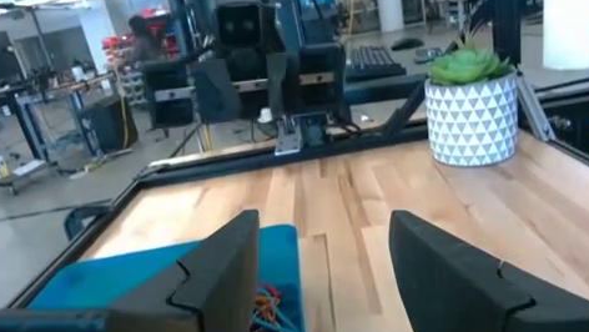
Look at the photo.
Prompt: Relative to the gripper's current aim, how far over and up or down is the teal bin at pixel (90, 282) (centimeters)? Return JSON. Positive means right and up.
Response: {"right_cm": -22.8, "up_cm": -22.3}

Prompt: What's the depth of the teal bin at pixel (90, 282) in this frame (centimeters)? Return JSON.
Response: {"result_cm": 43.8}

